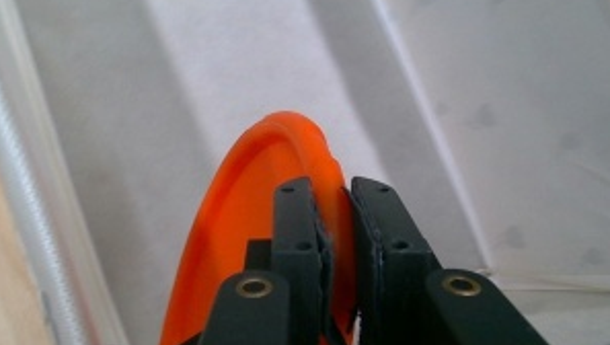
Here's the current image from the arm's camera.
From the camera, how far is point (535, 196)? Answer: approximately 0.31 m
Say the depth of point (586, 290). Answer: approximately 0.29 m
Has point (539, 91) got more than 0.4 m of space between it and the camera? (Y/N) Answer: N
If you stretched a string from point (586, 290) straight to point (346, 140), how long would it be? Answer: approximately 0.19 m
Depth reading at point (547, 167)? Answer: approximately 0.30 m
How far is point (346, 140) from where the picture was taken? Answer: approximately 0.34 m
